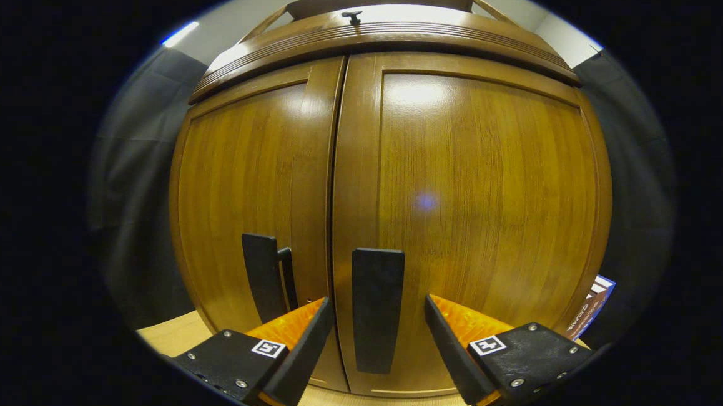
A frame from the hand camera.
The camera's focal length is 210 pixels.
Q: How far away does the surface at 493,112 sit from the point where this was shot?
A: 76 mm
B: 123 mm
A: B
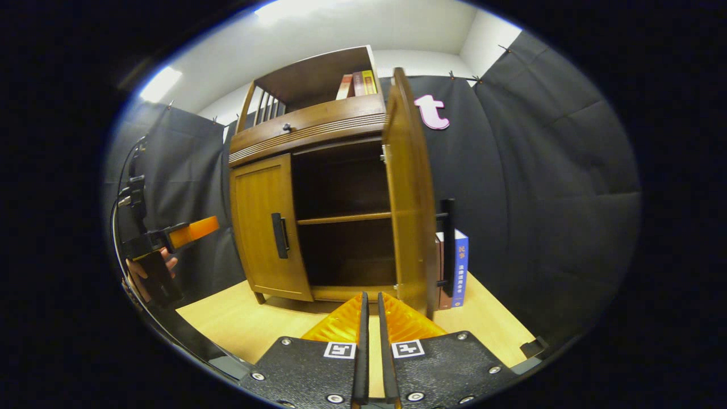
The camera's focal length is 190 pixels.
Q: How far away does the surface at 456,203 sit from the point where this was shot?
A: 1940 mm
B: 414 mm
C: 4200 mm
D: 896 mm
A: D
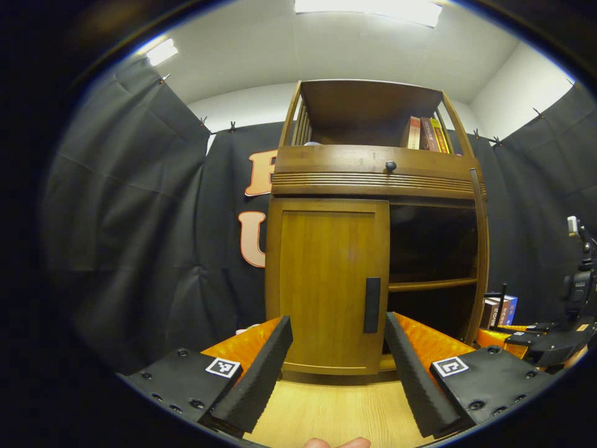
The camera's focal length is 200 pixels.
Q: How far away does the surface at 400,354 sit from the point where this was shot?
A: 86 mm
B: 59 mm
A: A
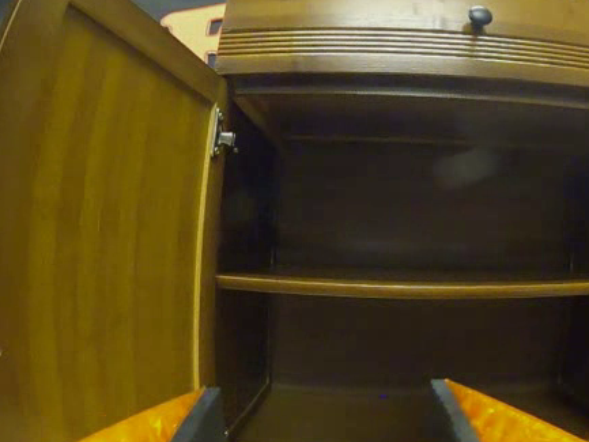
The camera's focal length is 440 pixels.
Q: How far away does the surface at 501,98 sit from the point where this was shot?
A: 348 mm
B: 175 mm
C: 247 mm
D: 124 mm
A: A
